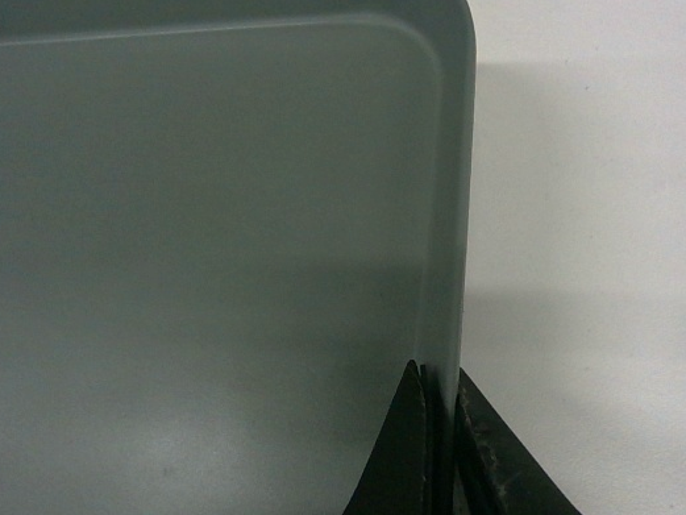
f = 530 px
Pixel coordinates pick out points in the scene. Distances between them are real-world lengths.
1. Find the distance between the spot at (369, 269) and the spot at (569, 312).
approximately 5.5 centimeters
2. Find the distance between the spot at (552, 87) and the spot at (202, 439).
approximately 14.5 centimeters
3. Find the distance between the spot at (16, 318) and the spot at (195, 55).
approximately 8.6 centimeters
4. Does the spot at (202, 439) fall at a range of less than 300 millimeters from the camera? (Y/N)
Y
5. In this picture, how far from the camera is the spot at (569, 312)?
approximately 13.2 centimeters
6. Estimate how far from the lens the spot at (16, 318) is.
approximately 13.1 centimeters
